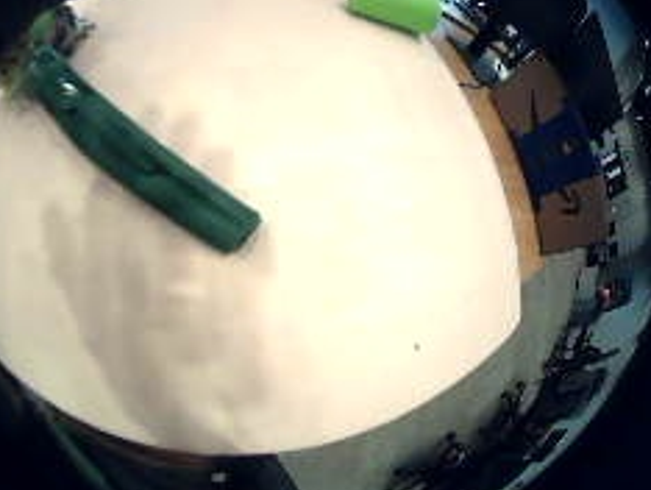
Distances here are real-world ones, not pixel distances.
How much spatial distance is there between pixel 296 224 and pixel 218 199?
0.190 feet

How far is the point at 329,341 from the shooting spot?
0.512 ft

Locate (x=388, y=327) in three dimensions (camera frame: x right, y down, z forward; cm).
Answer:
(5.1, 6.7, 17.4)

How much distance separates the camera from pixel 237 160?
0.441 feet

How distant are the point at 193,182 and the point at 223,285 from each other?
0.068 meters

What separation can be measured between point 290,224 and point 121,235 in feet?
0.390

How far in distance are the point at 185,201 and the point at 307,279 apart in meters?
0.093

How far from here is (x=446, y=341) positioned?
199mm

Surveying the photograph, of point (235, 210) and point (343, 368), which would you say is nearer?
point (235, 210)

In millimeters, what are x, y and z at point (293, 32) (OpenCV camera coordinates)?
(-24, -229, 159)

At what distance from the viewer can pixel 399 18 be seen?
201 millimetres

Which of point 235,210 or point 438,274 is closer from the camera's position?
point 235,210

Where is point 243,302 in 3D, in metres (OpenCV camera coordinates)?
(-0.052, 0.039, 0.135)

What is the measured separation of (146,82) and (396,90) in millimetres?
258

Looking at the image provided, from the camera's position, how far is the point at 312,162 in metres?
0.155

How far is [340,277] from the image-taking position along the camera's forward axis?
0.523 ft

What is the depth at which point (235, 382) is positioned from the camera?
132 mm

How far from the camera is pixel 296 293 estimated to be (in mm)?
147

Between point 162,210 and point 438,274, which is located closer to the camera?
point 162,210

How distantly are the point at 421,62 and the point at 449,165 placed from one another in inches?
6.79

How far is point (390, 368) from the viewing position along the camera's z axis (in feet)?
0.574
